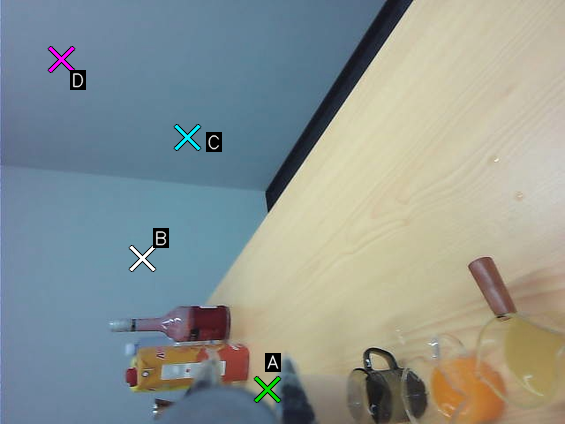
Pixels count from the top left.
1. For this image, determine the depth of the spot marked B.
approximately 2.28 metres
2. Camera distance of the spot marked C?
approximately 2.24 metres
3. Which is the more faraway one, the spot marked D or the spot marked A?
the spot marked D
